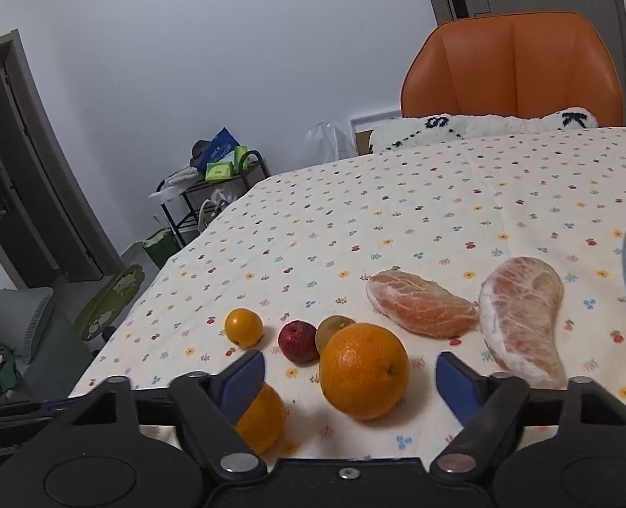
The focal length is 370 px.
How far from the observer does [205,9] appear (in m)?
1.493

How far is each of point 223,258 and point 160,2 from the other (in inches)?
74.91

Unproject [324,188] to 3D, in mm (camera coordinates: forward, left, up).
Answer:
(427, -13, 76)

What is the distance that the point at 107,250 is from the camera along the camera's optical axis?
7.929ft

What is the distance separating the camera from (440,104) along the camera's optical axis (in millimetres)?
713

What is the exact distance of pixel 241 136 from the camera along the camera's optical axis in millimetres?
1871

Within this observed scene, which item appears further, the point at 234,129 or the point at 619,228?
the point at 234,129

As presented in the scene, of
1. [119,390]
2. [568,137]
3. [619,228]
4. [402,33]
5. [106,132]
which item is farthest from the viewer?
[106,132]

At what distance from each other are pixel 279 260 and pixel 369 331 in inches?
6.77

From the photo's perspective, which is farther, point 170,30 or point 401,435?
point 170,30

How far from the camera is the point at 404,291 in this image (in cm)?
19.7

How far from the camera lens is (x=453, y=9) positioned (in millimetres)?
1210

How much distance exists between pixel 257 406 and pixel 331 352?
42 mm

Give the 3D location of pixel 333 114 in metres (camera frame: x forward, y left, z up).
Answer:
(1.668, -0.089, 0.663)

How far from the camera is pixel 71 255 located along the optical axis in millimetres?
2553

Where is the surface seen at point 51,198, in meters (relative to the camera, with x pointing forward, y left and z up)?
(2.233, 1.958, 0.429)

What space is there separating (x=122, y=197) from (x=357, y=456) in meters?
2.671

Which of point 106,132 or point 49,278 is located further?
point 49,278

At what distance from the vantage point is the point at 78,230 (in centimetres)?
238.0

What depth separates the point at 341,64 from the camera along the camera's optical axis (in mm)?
1515

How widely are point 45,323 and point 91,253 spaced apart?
1.498 meters

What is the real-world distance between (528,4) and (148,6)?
1.849m

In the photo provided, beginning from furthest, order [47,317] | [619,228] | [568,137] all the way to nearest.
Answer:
[47,317]
[568,137]
[619,228]
